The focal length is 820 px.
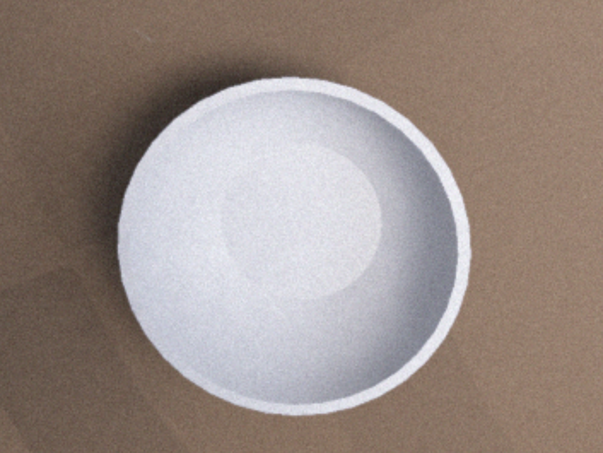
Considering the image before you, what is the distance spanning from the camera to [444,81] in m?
0.224

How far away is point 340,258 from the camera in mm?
237

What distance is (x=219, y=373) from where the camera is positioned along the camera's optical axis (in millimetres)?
224

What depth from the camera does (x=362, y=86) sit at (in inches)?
8.91

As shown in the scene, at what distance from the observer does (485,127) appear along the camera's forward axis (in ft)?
0.745

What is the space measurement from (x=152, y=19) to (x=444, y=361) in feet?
0.430

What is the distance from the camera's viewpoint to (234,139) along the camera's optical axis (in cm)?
22.3

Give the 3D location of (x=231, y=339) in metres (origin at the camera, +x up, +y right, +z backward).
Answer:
(-0.031, -0.019, -0.234)

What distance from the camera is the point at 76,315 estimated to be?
0.253 m

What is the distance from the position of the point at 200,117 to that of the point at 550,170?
0.100 meters

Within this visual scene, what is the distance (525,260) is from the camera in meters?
0.237

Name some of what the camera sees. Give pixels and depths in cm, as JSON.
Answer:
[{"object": "bowl", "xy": [294, 247], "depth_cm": 23.7}]

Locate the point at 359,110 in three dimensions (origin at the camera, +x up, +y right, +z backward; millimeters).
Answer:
(29, 15, -206)
